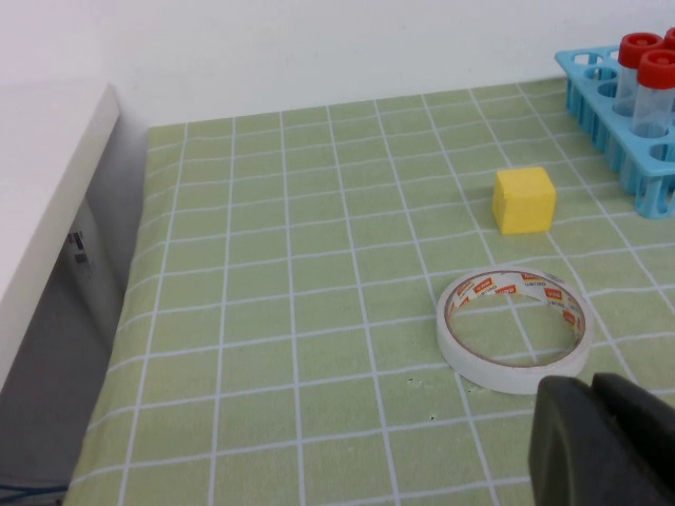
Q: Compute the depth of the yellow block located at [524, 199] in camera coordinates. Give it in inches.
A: 19.3 inches.
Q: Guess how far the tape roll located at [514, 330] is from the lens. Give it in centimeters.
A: 43.1 centimeters.
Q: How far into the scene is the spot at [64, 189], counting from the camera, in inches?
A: 21.1 inches.
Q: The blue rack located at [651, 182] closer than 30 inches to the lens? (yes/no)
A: Yes.
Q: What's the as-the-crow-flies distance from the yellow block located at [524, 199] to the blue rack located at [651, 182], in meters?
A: 0.095 meters.
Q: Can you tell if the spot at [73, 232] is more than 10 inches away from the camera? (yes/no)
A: Yes.
